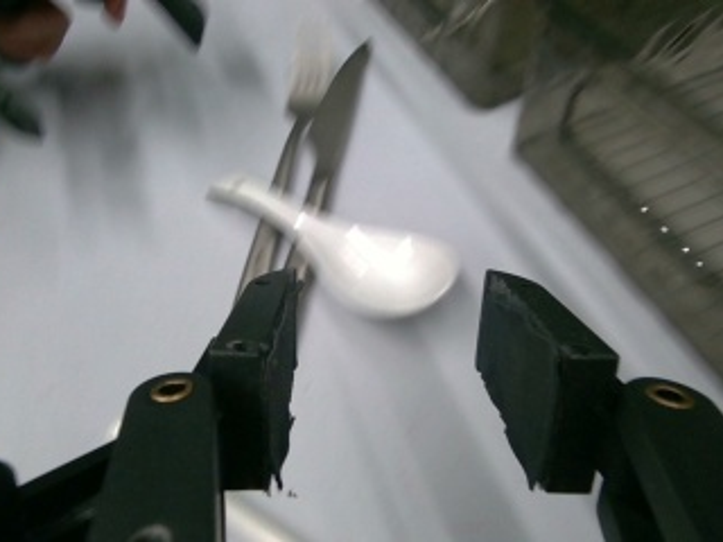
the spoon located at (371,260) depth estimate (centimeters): 20.0
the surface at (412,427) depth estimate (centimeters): 17.3
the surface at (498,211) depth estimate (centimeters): 22.5
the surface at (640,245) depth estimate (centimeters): 18.4
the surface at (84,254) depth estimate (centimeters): 23.2
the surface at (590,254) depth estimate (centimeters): 20.7
